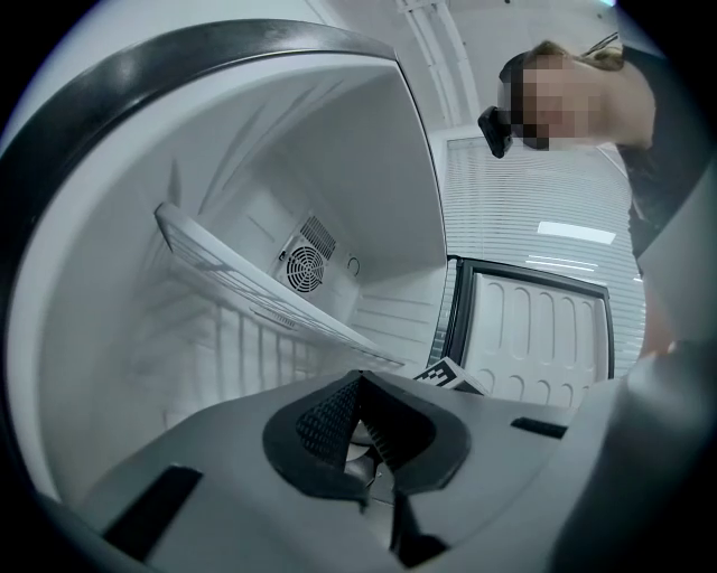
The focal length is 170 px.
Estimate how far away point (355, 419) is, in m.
0.10
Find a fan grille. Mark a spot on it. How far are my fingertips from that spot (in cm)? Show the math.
Where the fingertips would meet: pixel (369, 365), depth: about 11.0 cm
Fan grille: pixel (305, 263), depth: about 28.6 cm
Ahead = object depth - fingertip depth = 28.6 - 11.0 = 17.6 cm
Right of the fingertips: about -10.0 cm
Down from the fingertips: about -9.6 cm
Total distance = sqrt(ahead^2 + right^2 + down^2) = sqrt(17.6^2 + (-10.0)^2 + (-9.6)^2) = 22.4 cm
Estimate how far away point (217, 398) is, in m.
0.18
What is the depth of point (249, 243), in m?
0.21
